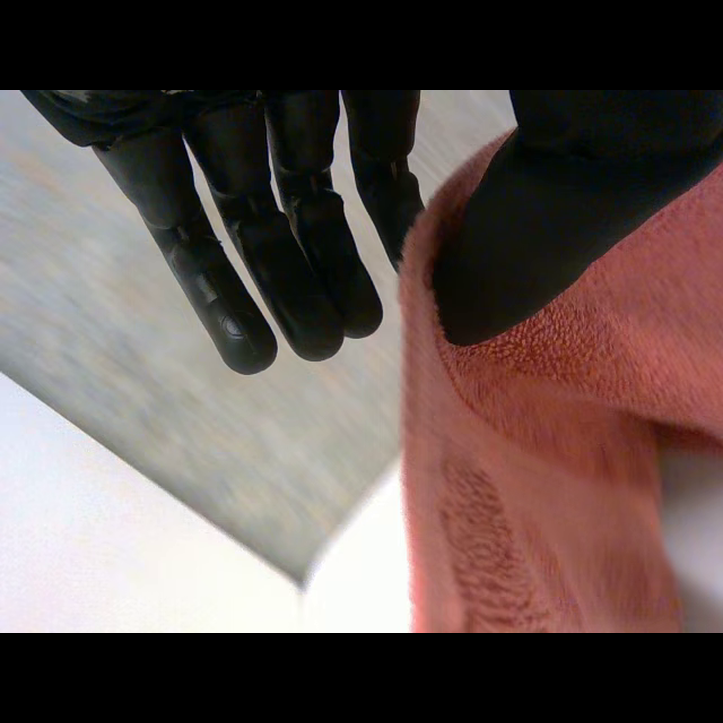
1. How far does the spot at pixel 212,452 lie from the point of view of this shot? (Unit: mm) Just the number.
599
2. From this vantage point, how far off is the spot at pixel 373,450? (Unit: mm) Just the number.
627
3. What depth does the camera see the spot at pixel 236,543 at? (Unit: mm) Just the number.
612
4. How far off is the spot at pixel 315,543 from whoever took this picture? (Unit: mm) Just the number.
634
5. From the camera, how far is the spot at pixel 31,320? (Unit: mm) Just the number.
551
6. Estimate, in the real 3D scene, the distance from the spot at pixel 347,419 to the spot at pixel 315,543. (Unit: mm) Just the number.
186
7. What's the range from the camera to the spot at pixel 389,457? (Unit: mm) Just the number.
632
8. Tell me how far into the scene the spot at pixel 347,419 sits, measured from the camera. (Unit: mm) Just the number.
617
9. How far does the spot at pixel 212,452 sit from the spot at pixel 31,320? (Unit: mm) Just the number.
280
